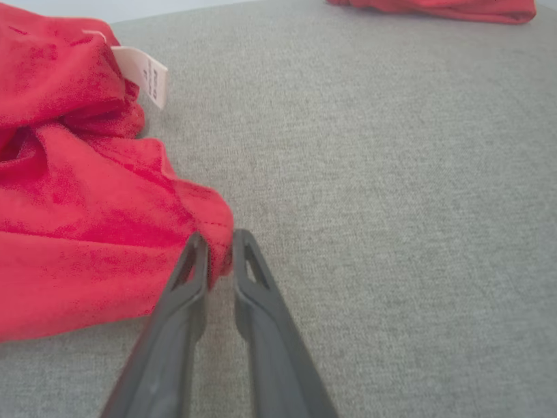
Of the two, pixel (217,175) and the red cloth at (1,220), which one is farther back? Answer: pixel (217,175)
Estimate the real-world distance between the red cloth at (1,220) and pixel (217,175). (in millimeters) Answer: around 98 millimeters
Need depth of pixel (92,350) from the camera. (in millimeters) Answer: around 111 millimeters
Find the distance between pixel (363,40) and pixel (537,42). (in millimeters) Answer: around 125 millimeters
